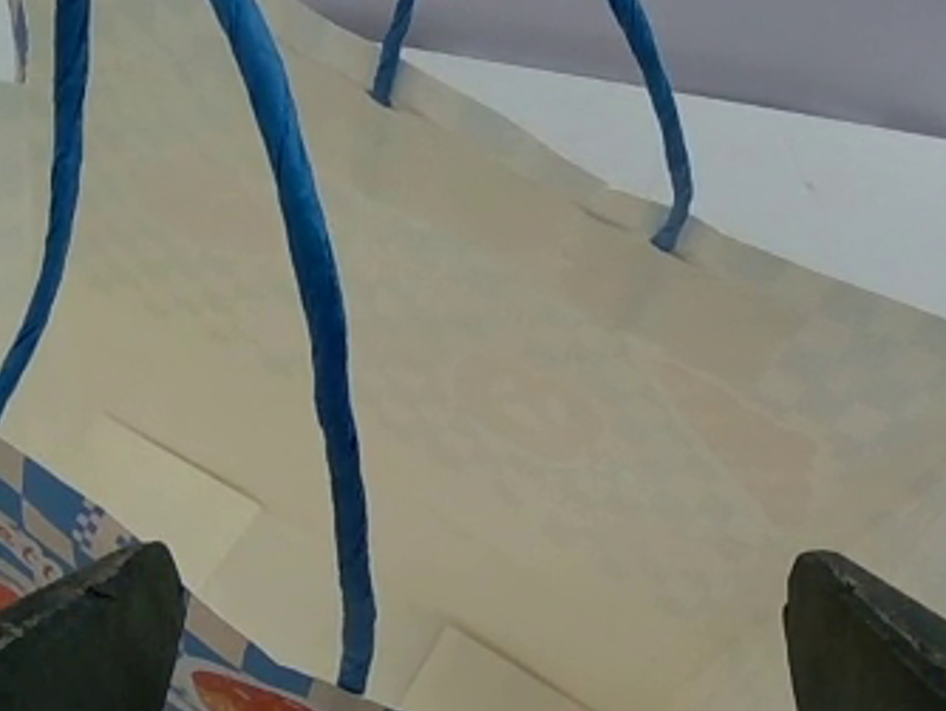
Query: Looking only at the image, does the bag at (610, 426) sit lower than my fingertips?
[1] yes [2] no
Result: [2]
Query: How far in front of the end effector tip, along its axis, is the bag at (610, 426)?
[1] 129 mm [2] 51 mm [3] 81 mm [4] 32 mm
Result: [1]
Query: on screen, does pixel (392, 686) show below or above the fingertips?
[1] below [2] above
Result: [1]
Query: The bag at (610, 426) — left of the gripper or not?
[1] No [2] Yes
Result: [1]
